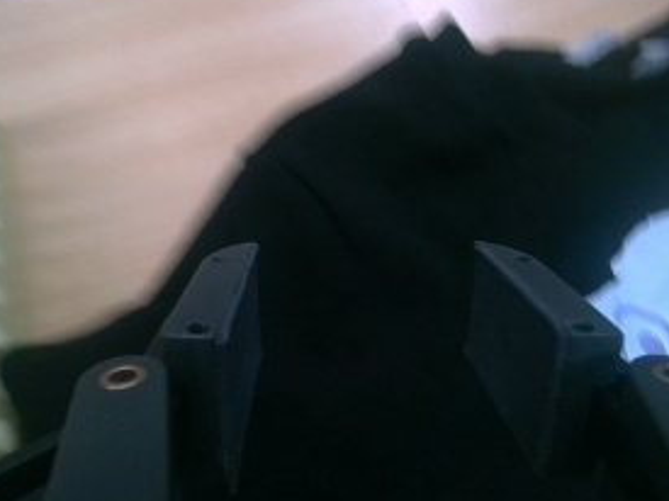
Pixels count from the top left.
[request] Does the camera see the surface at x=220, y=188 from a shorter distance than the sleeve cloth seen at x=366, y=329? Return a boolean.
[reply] False
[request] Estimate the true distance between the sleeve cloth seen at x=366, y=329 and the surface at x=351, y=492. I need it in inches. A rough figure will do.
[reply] Estimated: 2 in.
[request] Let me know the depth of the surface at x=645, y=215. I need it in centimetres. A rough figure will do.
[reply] Looks like 20 cm.
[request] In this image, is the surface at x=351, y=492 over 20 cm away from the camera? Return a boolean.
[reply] False
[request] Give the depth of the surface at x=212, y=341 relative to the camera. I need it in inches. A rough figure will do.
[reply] Around 3 in.
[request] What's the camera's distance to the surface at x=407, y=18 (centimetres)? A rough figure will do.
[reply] Roughly 25 cm from the viewpoint.
